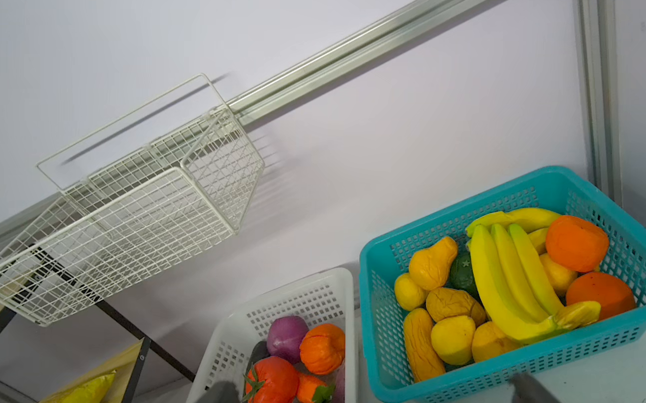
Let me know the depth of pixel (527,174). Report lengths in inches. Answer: 19.4 inches or so.
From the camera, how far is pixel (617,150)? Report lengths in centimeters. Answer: I'd say 42.9 centimeters.
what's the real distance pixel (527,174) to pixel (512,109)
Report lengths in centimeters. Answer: The distance is about 11.0 centimeters.
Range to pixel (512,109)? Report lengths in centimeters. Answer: The camera is 44.5 centimeters from pixel (512,109).
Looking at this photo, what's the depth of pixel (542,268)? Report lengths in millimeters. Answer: Roughly 408 millimeters.
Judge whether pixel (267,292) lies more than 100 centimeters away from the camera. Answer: Nope
